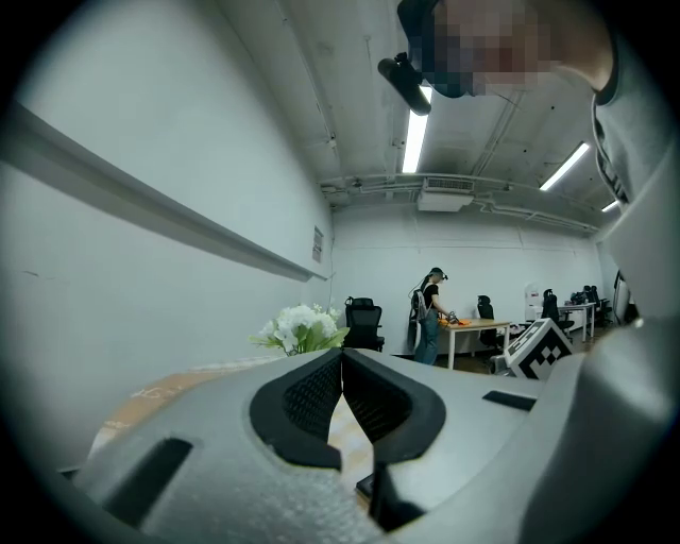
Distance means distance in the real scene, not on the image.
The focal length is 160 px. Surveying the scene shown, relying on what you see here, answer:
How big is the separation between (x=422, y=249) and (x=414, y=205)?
0.915 metres

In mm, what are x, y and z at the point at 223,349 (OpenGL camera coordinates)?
(-911, -625, -999)

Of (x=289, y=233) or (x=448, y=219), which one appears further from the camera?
(x=448, y=219)

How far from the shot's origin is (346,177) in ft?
7.479

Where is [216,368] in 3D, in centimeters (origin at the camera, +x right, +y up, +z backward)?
(-51.8, -41.3, -49.8)

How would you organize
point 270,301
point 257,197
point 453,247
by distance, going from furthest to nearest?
point 453,247 → point 270,301 → point 257,197

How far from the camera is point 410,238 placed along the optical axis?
288.0cm

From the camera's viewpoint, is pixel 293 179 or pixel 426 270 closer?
pixel 293 179

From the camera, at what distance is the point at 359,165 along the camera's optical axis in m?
2.296

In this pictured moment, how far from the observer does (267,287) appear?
1566mm

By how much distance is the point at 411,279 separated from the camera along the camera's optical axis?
9.121 feet

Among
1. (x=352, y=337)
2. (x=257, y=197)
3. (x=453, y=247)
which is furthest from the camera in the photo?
(x=453, y=247)

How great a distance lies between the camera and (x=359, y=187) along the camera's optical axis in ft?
8.335

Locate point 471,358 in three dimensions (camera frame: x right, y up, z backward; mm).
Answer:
(2367, -1634, -2190)

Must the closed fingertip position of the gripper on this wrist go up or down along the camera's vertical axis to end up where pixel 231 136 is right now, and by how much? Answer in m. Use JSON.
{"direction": "up", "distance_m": 1.004}

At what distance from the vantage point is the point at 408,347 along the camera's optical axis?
2612 mm

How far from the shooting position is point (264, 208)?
127.7cm

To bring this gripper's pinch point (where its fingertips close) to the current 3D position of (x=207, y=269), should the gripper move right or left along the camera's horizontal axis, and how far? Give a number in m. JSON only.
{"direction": "left", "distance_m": 0.937}

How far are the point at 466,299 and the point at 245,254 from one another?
11.481ft

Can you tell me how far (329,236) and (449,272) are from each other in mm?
2397

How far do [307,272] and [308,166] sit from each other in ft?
5.163

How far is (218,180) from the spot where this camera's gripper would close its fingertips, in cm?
122.9

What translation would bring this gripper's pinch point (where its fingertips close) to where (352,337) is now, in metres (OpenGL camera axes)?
(0.146, -0.877, -1.949)

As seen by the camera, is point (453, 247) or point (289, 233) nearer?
point (289, 233)

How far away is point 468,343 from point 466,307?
0.696 metres

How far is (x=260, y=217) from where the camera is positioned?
124.4 cm

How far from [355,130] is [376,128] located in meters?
0.279
